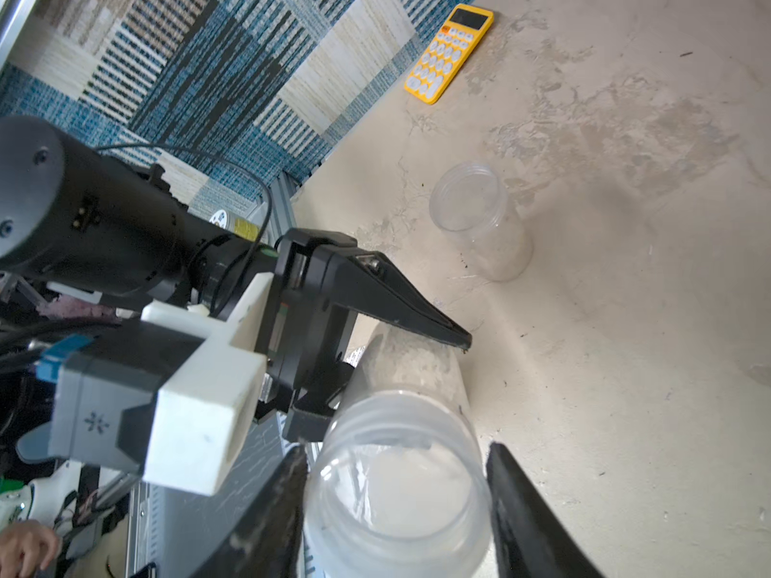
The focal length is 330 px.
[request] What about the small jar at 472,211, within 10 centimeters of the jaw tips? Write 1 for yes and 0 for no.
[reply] 0
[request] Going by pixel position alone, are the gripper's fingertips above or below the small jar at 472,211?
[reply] below
